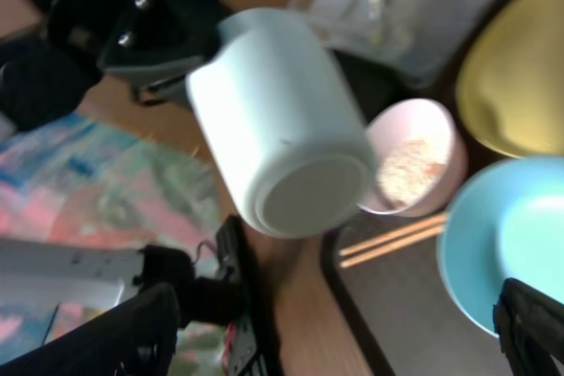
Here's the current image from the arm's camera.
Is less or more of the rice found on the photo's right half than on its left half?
more
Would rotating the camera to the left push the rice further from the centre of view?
yes
